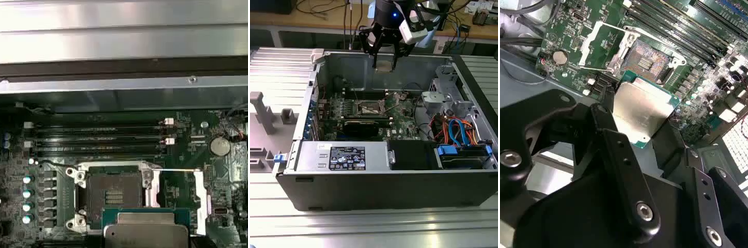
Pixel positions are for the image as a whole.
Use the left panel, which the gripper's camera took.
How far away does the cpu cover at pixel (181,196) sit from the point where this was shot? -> 32.0cm or so.
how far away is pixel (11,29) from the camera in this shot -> About 37.1cm from the camera.
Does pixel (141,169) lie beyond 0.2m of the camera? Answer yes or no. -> yes
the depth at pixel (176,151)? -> It's roughly 32.6cm from the lens.
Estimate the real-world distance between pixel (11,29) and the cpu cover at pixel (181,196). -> Somewhere around 28.2cm.
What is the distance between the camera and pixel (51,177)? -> That's 32.5cm.
